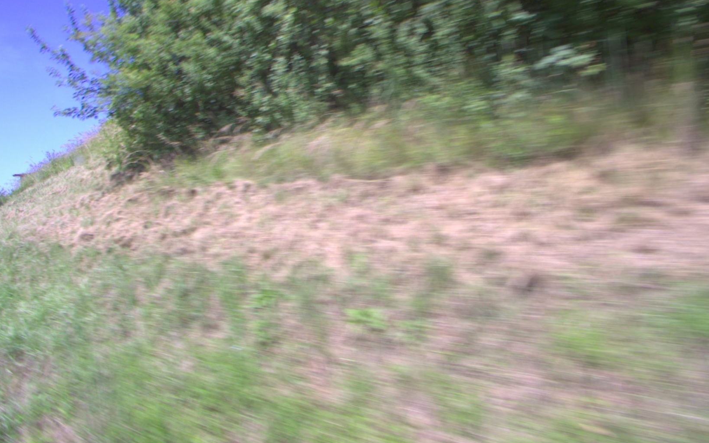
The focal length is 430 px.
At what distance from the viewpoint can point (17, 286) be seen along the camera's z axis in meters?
4.87

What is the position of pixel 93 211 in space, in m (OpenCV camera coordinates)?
(-4.12, -0.14, 6.62)

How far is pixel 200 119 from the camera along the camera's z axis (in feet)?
21.7

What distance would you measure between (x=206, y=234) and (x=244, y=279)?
1.21 m

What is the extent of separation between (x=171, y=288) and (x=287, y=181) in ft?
5.59

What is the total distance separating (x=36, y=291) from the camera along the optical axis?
4.60 meters

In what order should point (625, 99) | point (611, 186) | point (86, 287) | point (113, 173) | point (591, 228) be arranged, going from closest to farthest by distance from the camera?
point (591, 228) < point (611, 186) < point (625, 99) < point (86, 287) < point (113, 173)

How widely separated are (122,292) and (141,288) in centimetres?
16

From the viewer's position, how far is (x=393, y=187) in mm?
3965

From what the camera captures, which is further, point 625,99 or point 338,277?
point 625,99

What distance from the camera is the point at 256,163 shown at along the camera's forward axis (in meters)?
5.17

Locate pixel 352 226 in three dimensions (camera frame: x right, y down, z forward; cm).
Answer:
(-2, 4, 354)

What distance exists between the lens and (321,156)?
4.57 m

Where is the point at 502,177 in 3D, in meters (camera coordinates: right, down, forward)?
(1.21, -0.35, 3.51)

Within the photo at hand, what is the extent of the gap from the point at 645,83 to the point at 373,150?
229 centimetres

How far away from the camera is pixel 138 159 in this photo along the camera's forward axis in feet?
26.3

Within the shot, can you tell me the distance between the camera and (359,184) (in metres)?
4.05

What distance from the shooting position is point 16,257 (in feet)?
19.3

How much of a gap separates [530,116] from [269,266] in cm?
240

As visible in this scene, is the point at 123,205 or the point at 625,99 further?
the point at 123,205

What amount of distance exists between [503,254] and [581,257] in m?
0.43

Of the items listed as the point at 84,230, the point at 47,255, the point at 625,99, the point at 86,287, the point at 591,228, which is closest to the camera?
the point at 591,228
